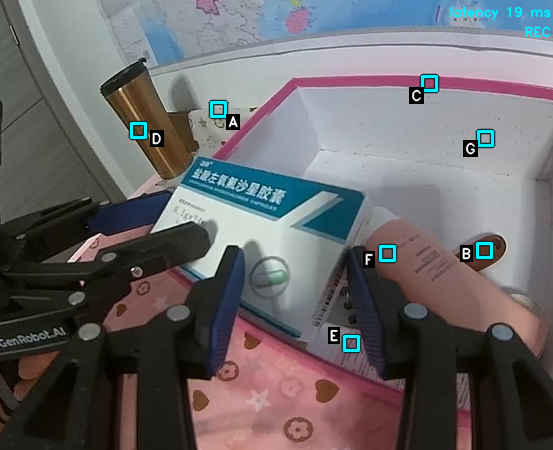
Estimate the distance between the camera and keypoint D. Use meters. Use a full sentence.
From where the picture was taken, keypoint D is about 0.423 m away.

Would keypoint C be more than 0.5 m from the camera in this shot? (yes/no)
no

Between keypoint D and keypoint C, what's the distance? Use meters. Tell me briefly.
From keypoint D to keypoint C it is 0.404 m.

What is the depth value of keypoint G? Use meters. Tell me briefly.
Measured from the camera, keypoint G is 0.227 m away.

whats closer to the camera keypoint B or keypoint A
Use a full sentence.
Checking keypoint B against keypoint A, the one with less depth is keypoint B.

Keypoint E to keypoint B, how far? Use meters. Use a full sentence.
The real-world distance between keypoint E and keypoint B is approximately 0.125 m.

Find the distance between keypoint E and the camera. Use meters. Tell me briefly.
Keypoint E sits 0.178 m from the camera.

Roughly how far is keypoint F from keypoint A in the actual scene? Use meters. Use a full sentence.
distance from keypoint F to keypoint A is roughly 0.380 m

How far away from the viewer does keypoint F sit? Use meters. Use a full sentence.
The distance from the camera to keypoint F comes out to 0.201 m.

